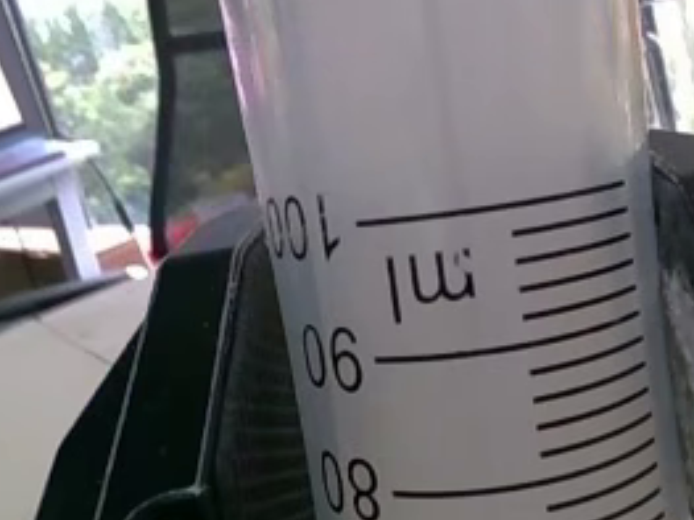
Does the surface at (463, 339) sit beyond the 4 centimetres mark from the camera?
Yep
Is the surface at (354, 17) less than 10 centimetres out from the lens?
Yep
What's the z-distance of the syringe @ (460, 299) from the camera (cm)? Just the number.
8.0
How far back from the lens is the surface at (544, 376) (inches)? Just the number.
3.2
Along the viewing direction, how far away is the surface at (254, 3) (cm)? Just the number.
8.4
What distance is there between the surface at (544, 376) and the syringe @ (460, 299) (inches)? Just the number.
0.4
